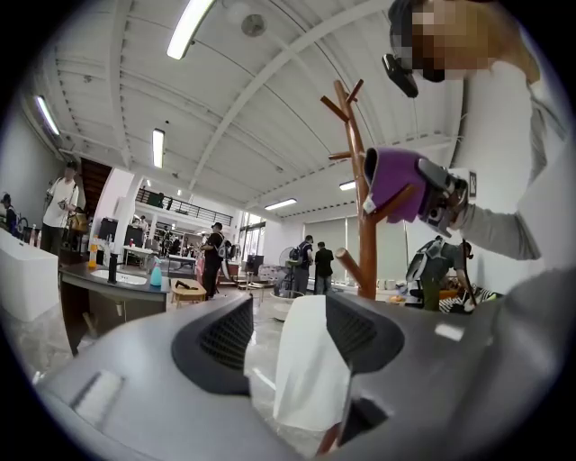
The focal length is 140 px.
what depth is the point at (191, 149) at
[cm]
199
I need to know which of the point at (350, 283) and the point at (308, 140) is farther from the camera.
point at (350, 283)
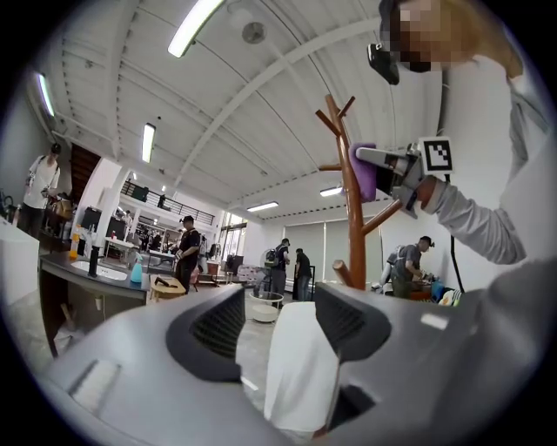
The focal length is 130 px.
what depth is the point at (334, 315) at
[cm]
7
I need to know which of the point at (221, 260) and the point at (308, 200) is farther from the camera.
point at (221, 260)
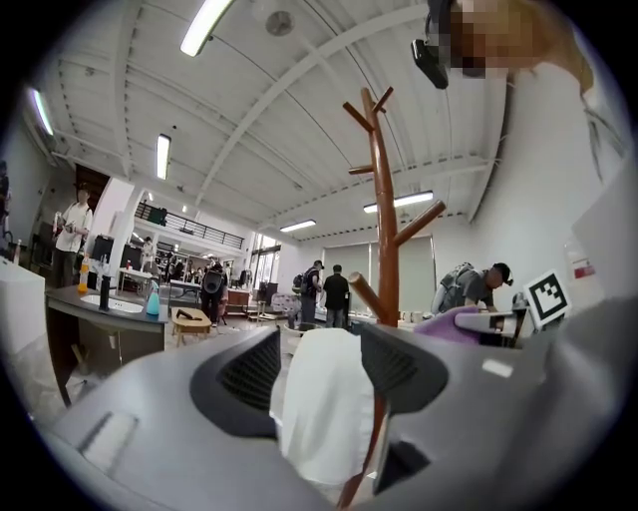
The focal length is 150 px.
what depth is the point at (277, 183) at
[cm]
248
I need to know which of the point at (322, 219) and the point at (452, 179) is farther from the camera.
point at (322, 219)
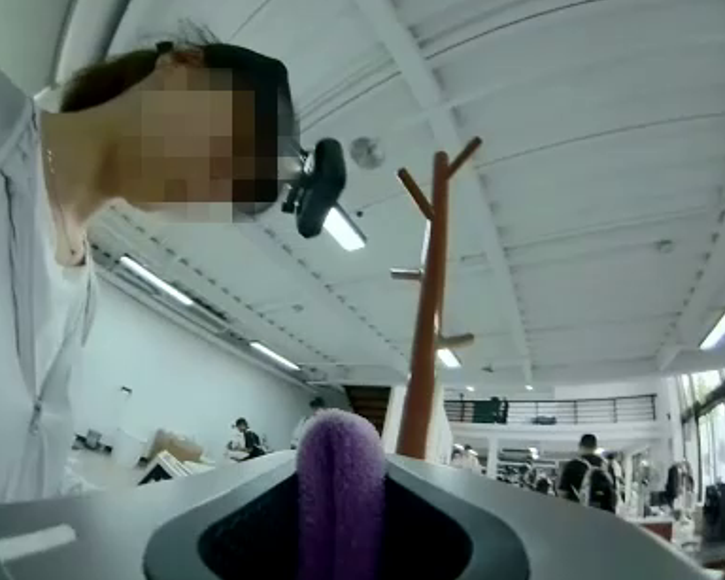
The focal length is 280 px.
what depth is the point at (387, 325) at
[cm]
363
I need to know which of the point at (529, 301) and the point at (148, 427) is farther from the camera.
point at (148, 427)
